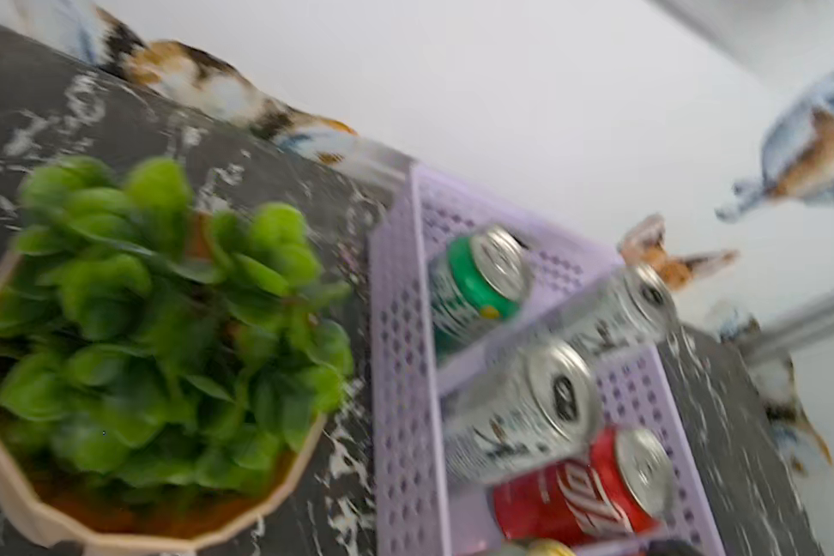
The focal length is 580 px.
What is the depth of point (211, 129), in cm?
46.8
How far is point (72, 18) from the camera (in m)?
0.435
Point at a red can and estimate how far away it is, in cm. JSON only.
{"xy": [600, 495], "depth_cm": 35.4}
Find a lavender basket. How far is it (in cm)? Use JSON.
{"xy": [433, 520], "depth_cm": 31.4}
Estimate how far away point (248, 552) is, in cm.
32.4
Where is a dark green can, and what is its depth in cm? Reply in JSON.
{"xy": [480, 276], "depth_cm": 37.6}
